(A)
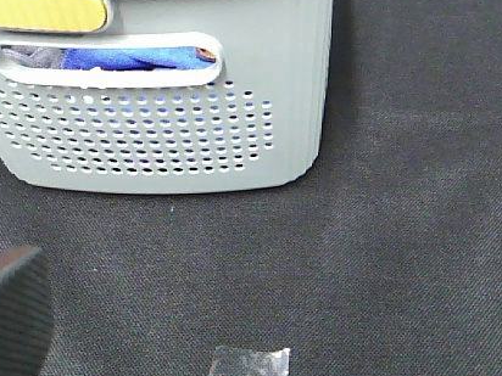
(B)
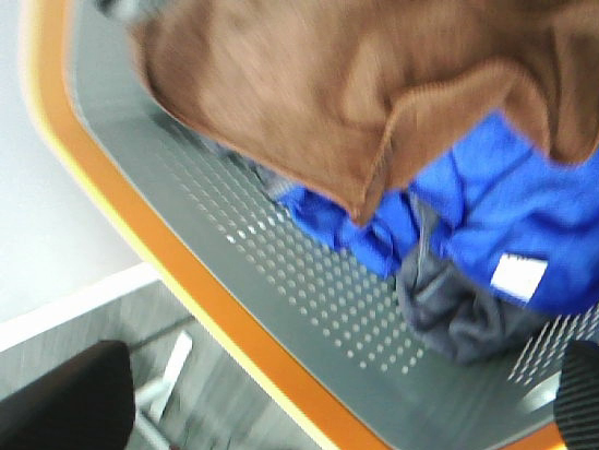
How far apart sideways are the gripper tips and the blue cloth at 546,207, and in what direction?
11.3 centimetres right, roughly.
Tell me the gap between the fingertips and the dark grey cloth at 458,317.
It's 23.8 centimetres.
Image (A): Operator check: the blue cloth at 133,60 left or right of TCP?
Pretty sure it's left.
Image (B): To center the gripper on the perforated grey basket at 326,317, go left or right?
Pretty sure it's left.
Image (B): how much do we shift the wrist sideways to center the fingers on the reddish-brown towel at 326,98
Estimate: 0.9 centimetres left.
